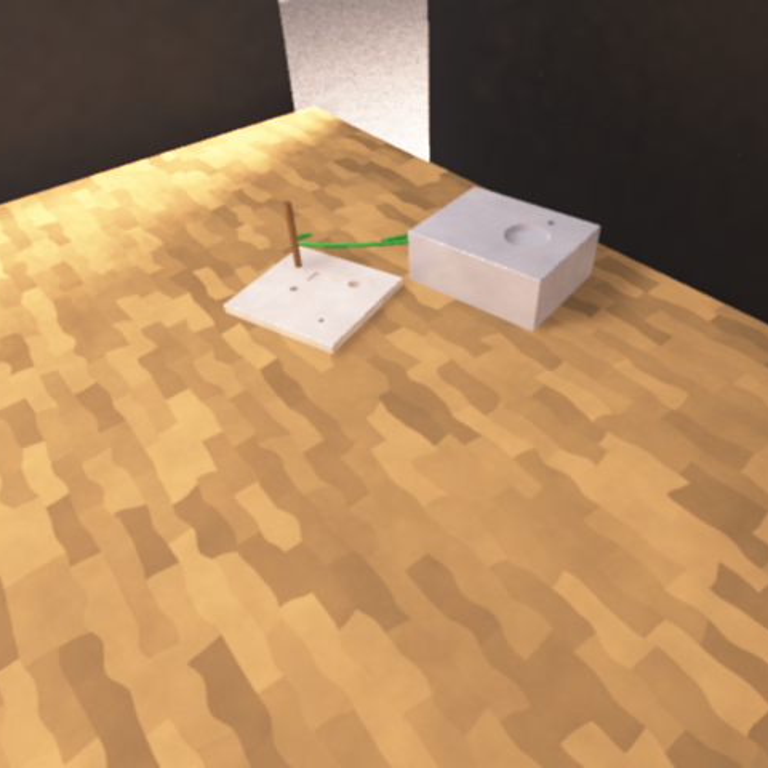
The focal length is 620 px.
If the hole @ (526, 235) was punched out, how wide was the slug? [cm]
4
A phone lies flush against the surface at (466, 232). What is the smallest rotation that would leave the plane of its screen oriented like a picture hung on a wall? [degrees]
90
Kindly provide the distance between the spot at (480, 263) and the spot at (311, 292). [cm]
16
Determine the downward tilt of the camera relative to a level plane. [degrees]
44
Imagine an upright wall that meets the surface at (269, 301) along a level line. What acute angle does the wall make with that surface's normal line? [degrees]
0
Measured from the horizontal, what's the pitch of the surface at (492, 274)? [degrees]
90
